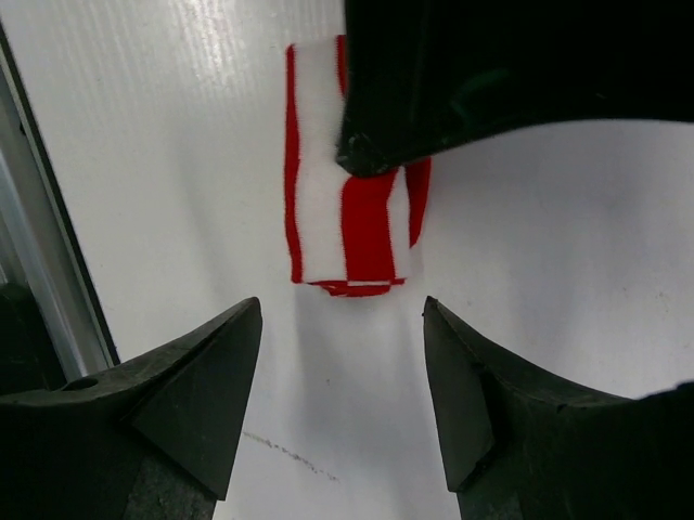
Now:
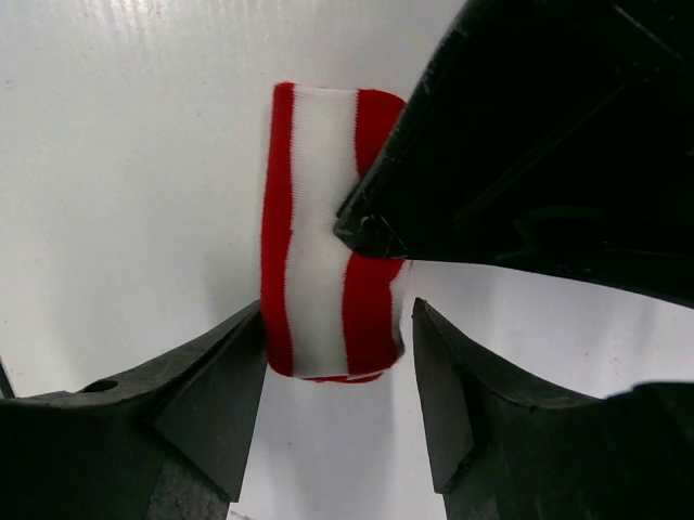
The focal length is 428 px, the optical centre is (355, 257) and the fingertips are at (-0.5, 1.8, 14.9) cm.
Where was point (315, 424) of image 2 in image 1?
[347, 362]
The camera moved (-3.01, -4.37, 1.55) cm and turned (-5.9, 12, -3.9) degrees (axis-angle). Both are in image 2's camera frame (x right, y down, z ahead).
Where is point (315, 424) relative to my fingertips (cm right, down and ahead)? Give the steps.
Same point in image 1: (347, 362)
Lens distortion: small
With the camera's turn undone = (347, 362) rotated by (5.9, -12, 3.9) degrees = (251, 315)
Shift in y = 315 − 424 = -109 px
Pixels from centre = 315 − 257 = 58 px
Depth = (focal length × move down − pixels from centre × move ahead) / shift = (428 × (-4.37) − 58 × 1.55) / (-109) = (-1870.36 − 89.9) / (-109) = -1960.26 / (-109) = 18.0 cm
Right of the camera = (x − centre x) × depth / focal length = (315 − 355) × 18.0 / 428 = -1.7 cm
Down from the camera = (y − centre y) × depth / focal length = (424 − 257) × 18.0 / 428 = 7.0 cm
Offset = (right, down, depth) − fingertips = (-1.7, 7.0, 18.0) − (-0.5, 1.8, 14.9) = (-1.2, 5.2, 3.1) cm
Between the fingers? no
